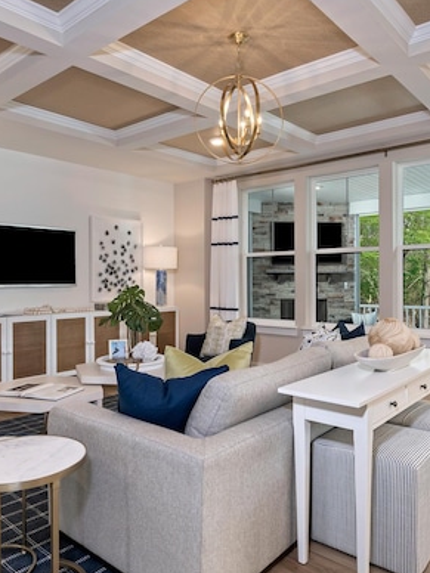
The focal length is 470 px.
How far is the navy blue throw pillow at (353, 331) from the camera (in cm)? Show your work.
Opposite edges: (336, 327), (364, 327)
Physical size ~ 24.3 cm
Size in pixels = 364 - 336 = 28 px
Depth = focal length * physical size / size in pixels = 470 * 24.3 / 28 = 407.9 cm
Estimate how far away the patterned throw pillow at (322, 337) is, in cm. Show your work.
Opposite edges: (299, 346), (341, 336)
Physical size ~ 39.1 cm
Size in pixels = sqrt((341 - 299)**2 + (346 - 336)**2) = 43 px
Depth = focal length * physical size / size in pixels = 470 * 39.1 / 43 = 427.4 cm
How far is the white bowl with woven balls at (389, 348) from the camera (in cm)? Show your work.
Opposite edges: (357, 352), (421, 352)
Physical size ~ 32.5 cm
Size in pixels = 421 - 357 = 64 px
Depth = focal length * physical size / size in pixels = 470 * 32.5 / 64 = 238.7 cm
